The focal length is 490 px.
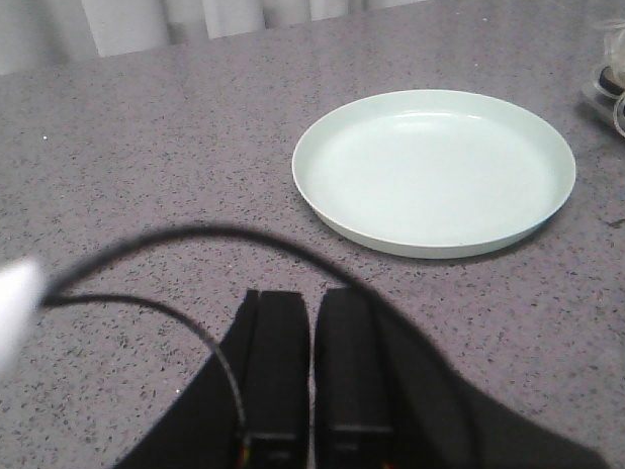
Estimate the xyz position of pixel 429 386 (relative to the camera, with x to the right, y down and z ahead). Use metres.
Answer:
(0.018, 0.023, 0.078)

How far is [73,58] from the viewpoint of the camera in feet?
2.01

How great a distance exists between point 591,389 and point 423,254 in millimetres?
100

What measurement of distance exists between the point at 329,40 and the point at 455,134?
0.24m

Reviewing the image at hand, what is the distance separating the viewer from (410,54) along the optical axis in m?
0.51

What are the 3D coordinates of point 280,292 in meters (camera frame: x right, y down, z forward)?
(-0.007, 0.013, 0.108)

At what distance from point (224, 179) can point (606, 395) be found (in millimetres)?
269

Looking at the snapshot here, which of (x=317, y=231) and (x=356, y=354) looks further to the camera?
(x=317, y=231)

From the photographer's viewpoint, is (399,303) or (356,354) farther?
(399,303)

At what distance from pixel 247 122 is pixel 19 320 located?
0.767 ft

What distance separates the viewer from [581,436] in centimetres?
21.2

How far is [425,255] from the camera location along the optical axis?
280 mm

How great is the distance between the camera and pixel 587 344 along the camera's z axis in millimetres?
242

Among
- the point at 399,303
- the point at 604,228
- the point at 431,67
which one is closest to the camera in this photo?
the point at 399,303

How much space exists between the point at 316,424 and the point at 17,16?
638mm

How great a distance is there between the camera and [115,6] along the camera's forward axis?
55.3 cm

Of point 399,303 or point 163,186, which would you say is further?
point 163,186

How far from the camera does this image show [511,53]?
0.49 metres

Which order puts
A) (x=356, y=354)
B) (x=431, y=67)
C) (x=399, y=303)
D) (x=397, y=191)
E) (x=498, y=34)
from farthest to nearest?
(x=498, y=34) → (x=431, y=67) → (x=397, y=191) → (x=399, y=303) → (x=356, y=354)

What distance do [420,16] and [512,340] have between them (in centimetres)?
46.0

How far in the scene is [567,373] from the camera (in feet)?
0.76

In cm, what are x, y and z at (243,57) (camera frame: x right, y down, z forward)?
(-7.7, -19.6, 54.1)

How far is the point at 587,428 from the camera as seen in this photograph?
0.701 ft
